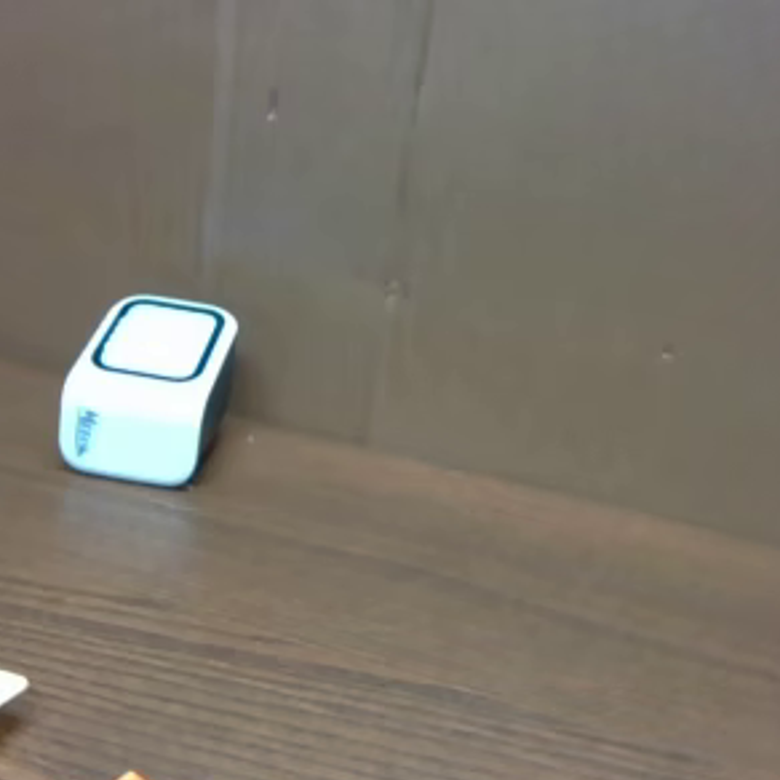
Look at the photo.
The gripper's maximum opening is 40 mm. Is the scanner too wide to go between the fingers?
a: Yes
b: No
a: Yes
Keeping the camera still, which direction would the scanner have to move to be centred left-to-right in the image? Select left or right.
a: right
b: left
a: right
